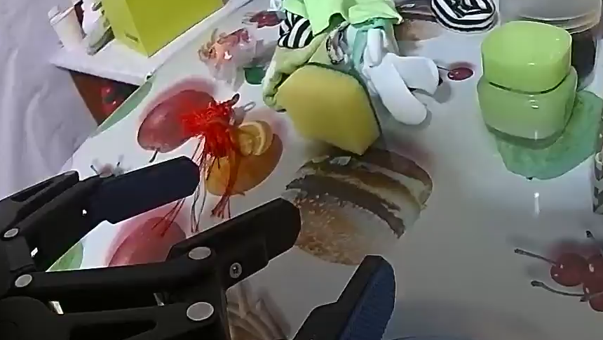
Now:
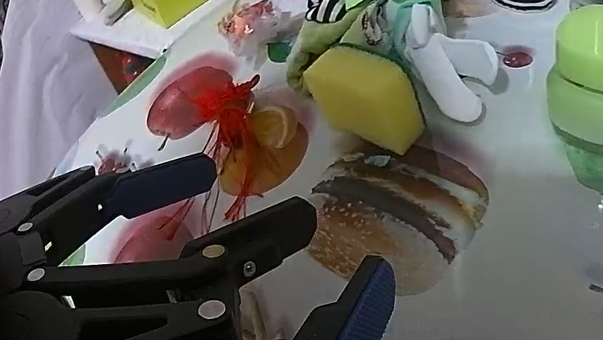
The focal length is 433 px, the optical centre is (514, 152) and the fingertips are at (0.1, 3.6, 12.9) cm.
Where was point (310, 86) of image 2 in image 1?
[282, 102]
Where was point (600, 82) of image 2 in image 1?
[519, 83]
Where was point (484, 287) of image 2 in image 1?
[428, 256]
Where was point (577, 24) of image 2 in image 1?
[499, 37]
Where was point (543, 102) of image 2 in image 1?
[477, 106]
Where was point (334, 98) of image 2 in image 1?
[304, 111]
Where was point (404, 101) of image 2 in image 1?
[362, 111]
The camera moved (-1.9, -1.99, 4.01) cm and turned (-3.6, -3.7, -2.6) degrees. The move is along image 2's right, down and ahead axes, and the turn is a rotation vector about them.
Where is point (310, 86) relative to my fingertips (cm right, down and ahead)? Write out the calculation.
Same point in image 1: (282, 102)
Lens distortion: too large to triangulate
Depth by eye ~ 21.4 cm
Right of the camera ~ -11.1 cm
Down from the camera ~ -3.6 cm
Offset = (right, down, depth) - fingertips = (-11.1, -3.6, 21.4) - (0.1, 3.6, 12.9) = (-11.2, -7.2, 8.5) cm
If I closed now, would that point be between the fingertips? no
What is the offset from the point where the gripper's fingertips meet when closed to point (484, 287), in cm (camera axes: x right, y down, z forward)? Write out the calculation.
Same point in image 1: (428, 256)
Lens distortion: small
Corrected for the turn = (428, 256) rotated by (3.6, 3.7, 2.6) degrees = (454, 223)
Shift in y = 223 - 287 = -64 px
Pixels from centre = 223 - 152 = 71 px
Depth = (focal length * move down - pixels from centre * move ahead) / shift = (433 * (-1.99) - 71 * 4.01) / (-64) = (-861.67 - 284.71) / (-64) = -1146.38 / (-64) = 17.9 cm
Right of the camera ~ -1.3 cm
Down from the camera ~ 5.8 cm
Offset = (right, down, depth) - fingertips = (-1.3, 5.8, 17.9) - (0.1, 3.6, 12.9) = (-1.4, 2.2, 5.0) cm
If I closed now, would that point be between the fingertips? no
